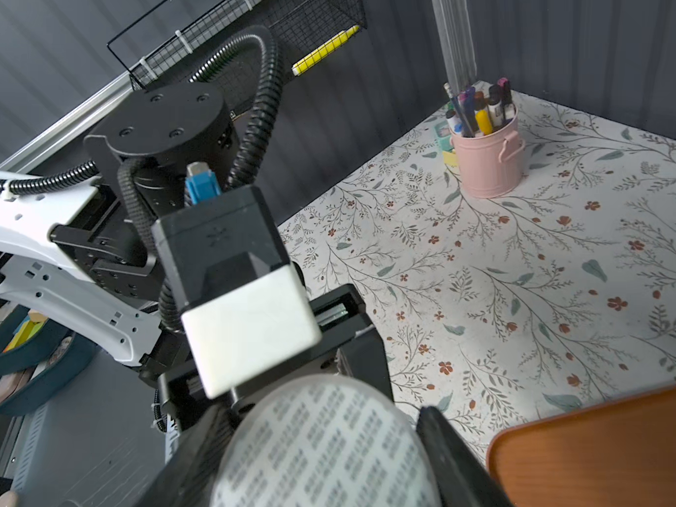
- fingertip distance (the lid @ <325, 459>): 2.2 cm.
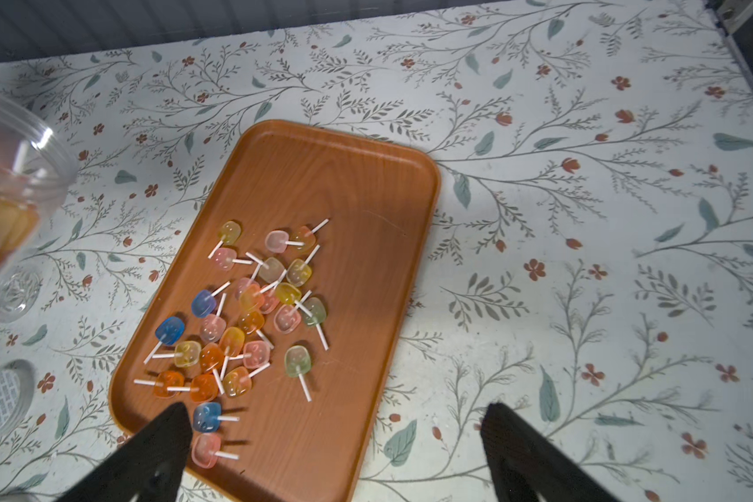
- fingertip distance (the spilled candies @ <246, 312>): 18.6 cm.
